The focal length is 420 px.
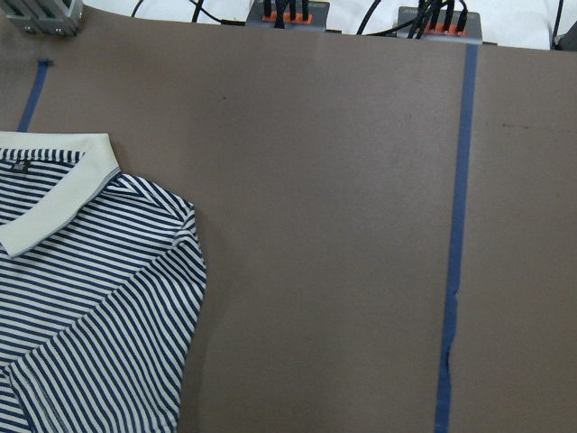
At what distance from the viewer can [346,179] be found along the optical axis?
0.355m

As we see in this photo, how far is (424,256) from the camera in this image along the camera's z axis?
0.333 m

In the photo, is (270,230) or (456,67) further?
(456,67)

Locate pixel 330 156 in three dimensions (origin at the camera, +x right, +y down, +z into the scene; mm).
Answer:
(35, -51, 362)

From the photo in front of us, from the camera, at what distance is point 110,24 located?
1.354 feet

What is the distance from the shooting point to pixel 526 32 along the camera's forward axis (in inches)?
19.23

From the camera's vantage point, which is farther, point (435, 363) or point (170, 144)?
point (170, 144)

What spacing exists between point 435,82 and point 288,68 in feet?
0.434

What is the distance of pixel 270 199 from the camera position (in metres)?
0.356

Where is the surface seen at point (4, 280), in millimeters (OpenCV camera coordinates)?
(-241, 56, 351)

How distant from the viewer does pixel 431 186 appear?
13.67 inches

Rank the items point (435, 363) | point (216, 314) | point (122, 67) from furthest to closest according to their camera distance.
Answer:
1. point (122, 67)
2. point (216, 314)
3. point (435, 363)

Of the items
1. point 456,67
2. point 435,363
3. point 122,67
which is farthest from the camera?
point 122,67

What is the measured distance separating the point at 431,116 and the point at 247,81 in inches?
6.64

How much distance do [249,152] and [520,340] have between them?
263 mm

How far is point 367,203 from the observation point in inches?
13.71

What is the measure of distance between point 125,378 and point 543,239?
34.6cm

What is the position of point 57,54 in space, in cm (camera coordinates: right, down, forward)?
(-23.0, -15.9, 41.1)

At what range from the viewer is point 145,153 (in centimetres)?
37.8

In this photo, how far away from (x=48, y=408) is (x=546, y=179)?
1.434 feet

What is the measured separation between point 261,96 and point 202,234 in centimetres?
13.7

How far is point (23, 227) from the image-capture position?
1.164ft

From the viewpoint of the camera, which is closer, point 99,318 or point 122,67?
point 99,318
